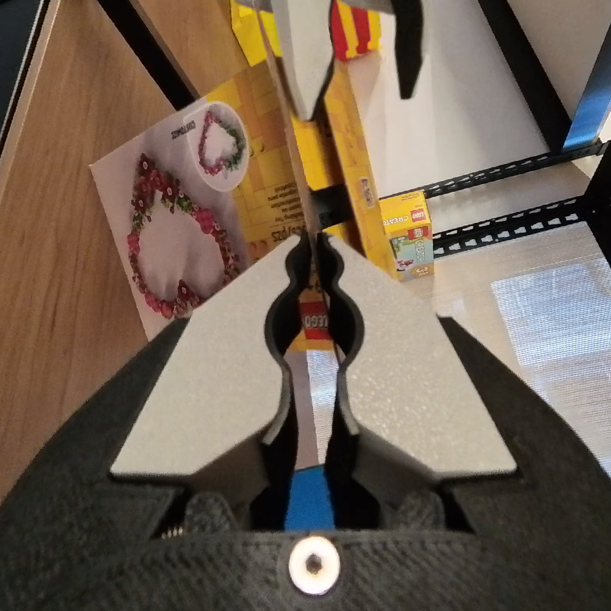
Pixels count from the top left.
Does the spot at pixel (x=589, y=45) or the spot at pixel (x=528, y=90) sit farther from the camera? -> the spot at pixel (x=528, y=90)
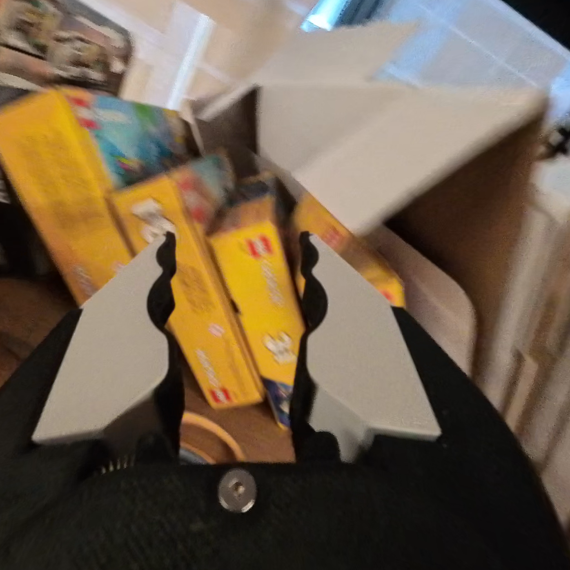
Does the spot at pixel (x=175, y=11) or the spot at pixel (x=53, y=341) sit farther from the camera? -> the spot at pixel (x=175, y=11)
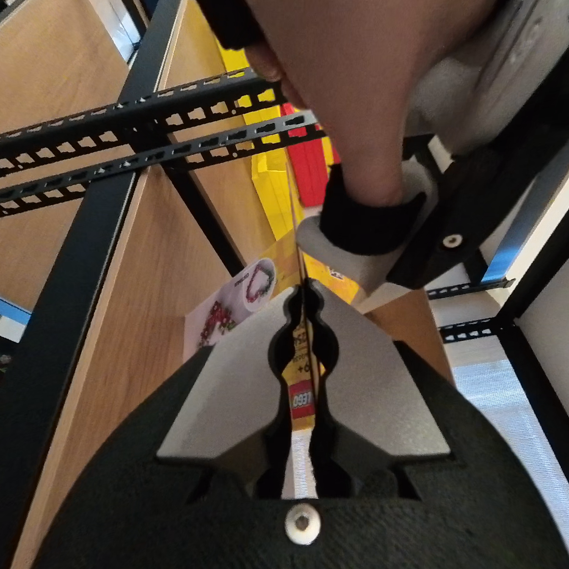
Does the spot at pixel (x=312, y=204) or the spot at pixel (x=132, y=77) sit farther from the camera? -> the spot at pixel (x=312, y=204)
